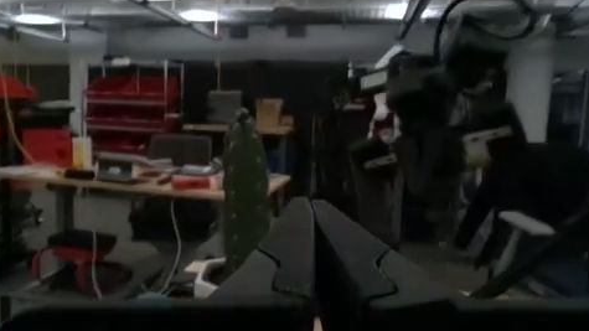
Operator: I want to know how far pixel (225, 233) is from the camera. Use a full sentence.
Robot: Relative to the camera, pixel (225, 233) sits at a depth of 1.8ft.
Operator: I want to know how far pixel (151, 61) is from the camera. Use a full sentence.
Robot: Relative to the camera, pixel (151, 61) sits at a depth of 16.6ft.
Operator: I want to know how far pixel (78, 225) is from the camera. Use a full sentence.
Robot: Relative to the camera, pixel (78, 225) sits at a depth of 9.7ft.
